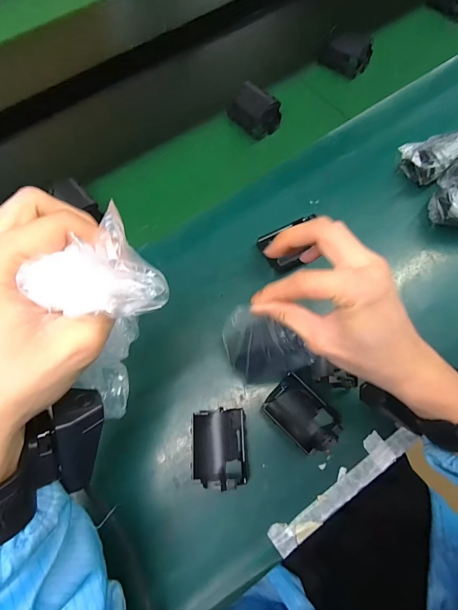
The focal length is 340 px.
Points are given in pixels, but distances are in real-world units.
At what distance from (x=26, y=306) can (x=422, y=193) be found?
1.562ft

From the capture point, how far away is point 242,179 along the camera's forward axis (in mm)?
456

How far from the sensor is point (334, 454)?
345 millimetres

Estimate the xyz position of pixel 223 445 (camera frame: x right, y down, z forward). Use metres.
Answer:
(-0.005, 0.143, 0.341)

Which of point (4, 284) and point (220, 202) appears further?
point (220, 202)

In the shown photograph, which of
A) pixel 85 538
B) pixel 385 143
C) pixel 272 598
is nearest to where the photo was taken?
pixel 85 538

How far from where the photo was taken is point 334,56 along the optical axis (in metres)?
0.525

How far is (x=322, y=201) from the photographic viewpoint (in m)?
0.444

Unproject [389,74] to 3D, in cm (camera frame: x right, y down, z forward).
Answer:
(25.5, -36.7, 53.7)

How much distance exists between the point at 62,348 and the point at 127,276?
47 millimetres

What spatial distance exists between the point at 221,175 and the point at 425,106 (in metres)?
0.324

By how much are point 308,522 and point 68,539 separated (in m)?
0.215

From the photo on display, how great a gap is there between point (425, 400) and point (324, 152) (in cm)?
35.9

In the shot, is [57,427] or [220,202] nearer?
[57,427]

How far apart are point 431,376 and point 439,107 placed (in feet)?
1.498

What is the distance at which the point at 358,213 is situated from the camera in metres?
0.444

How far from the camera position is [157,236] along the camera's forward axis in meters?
0.426

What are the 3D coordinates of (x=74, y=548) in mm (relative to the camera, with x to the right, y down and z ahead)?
(-107, 168, 232)

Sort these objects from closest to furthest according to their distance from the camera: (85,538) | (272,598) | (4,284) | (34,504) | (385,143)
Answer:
(4,284), (34,504), (85,538), (272,598), (385,143)

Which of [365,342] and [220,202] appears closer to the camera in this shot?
[365,342]

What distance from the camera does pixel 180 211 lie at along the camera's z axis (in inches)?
17.53

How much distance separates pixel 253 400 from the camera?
1.192ft

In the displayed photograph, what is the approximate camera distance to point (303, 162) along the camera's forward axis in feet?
1.512
